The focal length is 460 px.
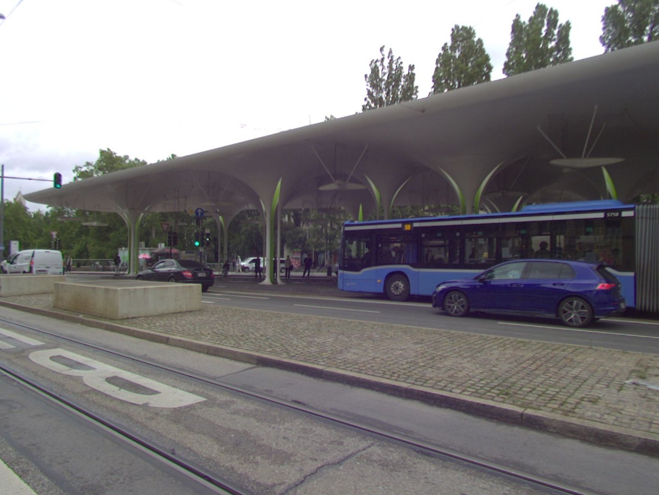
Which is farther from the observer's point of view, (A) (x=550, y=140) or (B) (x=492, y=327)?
(A) (x=550, y=140)

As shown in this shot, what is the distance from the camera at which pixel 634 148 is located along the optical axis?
2127 cm

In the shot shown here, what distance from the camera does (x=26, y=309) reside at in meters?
12.1

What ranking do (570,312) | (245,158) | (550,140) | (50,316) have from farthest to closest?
(245,158) → (550,140) → (50,316) → (570,312)

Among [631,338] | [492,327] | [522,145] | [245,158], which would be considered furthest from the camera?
[245,158]

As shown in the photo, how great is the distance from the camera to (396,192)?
25988 millimetres

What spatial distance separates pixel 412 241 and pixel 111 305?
9737 mm

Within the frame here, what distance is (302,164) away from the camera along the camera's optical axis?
79.2ft

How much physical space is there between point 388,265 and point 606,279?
25.0 feet

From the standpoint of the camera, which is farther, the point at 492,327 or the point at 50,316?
the point at 50,316

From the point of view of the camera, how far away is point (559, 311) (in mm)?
10025

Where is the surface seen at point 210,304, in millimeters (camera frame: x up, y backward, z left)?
(-1488, -12327, 3194)

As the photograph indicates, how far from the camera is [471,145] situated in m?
19.1

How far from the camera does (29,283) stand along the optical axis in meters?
15.7

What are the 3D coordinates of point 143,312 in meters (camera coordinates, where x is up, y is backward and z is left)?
(-1.36, -9.90, 4.04)

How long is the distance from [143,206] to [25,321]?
1080 inches

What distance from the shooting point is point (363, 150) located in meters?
22.4

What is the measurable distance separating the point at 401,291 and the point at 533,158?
43.4ft

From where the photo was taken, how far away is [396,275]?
16225 mm

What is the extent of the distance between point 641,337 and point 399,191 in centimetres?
1836

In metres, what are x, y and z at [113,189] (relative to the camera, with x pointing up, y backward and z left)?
(3.92, -31.80, 15.11)

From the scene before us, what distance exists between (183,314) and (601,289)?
8858 mm

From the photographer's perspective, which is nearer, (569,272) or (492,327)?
(492,327)
